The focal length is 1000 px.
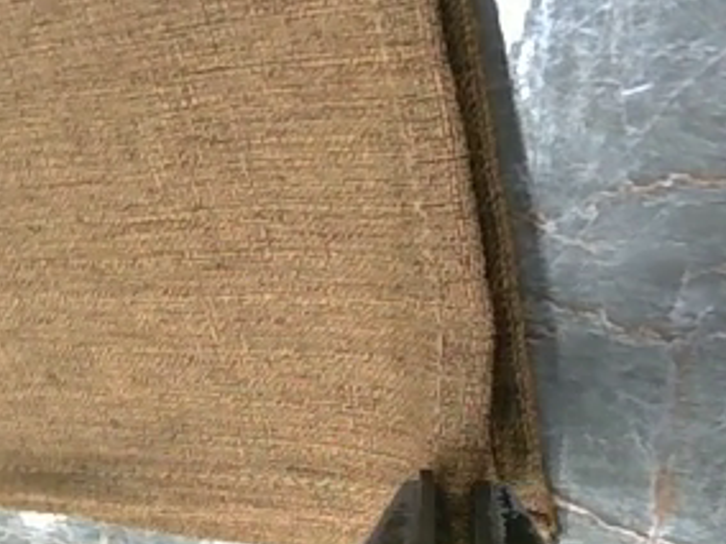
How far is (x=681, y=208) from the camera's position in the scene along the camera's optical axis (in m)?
0.127

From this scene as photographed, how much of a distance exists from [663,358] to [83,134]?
9.6cm

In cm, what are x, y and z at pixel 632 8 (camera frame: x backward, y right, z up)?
(-11.9, 3.2, 3.1)

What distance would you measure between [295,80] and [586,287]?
0.163 ft

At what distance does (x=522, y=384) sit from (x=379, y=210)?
1.32 inches

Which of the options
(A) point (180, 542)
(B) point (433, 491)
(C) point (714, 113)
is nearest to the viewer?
(C) point (714, 113)

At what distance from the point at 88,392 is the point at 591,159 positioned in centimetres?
11.0

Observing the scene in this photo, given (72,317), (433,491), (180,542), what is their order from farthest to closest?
(180,542)
(72,317)
(433,491)

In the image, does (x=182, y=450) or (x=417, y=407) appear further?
(x=182, y=450)

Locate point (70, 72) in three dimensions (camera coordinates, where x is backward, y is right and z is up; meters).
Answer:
(-0.161, -0.044, 0.030)

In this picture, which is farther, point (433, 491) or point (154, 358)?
point (154, 358)

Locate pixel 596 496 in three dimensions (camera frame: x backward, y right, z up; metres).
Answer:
(-0.154, 0.037, -0.036)

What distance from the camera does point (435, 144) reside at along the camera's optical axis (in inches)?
5.37

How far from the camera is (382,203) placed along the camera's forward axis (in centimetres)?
14.5

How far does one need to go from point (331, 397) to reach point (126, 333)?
1.62 inches

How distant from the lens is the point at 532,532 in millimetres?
117

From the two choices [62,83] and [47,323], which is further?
[47,323]

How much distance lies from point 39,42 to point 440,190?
0.222 ft

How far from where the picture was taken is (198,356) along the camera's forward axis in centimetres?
17.6

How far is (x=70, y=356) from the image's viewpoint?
0.192 metres

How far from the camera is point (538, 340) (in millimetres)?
146

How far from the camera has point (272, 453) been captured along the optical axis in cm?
17.7

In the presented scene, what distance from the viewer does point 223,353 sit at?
0.173m
